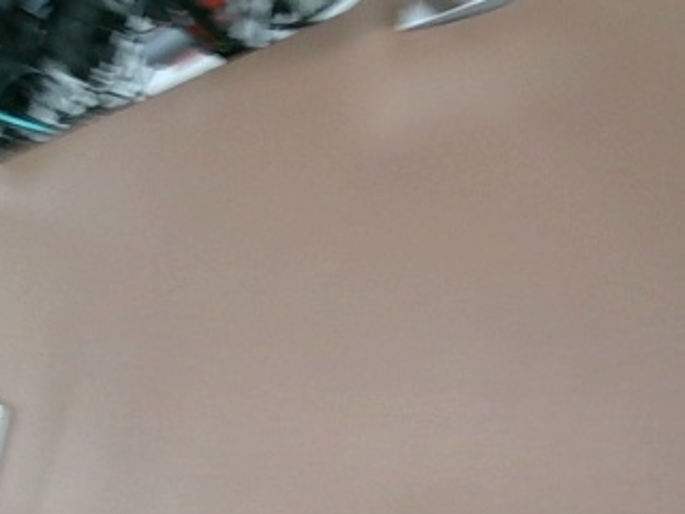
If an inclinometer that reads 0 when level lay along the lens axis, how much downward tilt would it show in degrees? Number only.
36
